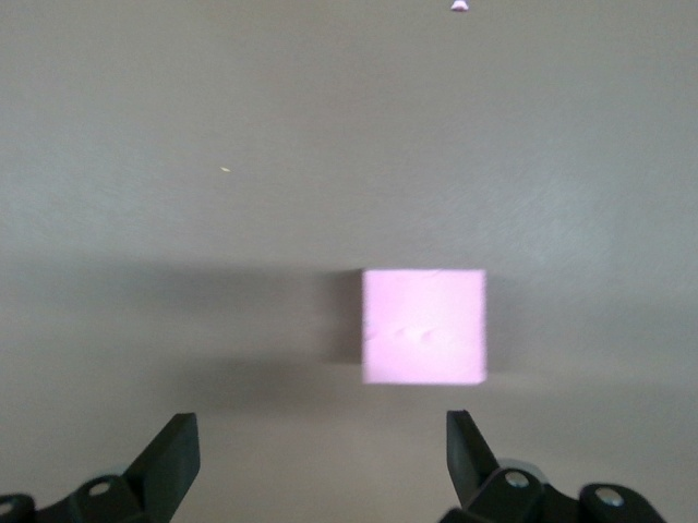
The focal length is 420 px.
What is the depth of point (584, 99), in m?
0.273
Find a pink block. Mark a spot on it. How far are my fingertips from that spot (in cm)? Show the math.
Where the fingertips would meet: pixel (323, 416), depth ≈ 16.4 cm
Pink block: pixel (422, 315), depth ≈ 22.3 cm
Ahead = object depth − fingertip depth = 22.3 − 16.4 = 5.9 cm
Right of the fingertips ≈ 4.8 cm
Down from the fingertips ≈ -3.2 cm
Distance = √(ahead² + right² + down²) = √(5.9² + 4.8² + (-3.2)²) = 8.3 cm
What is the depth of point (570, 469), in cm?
27.7
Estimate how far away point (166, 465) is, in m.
0.123
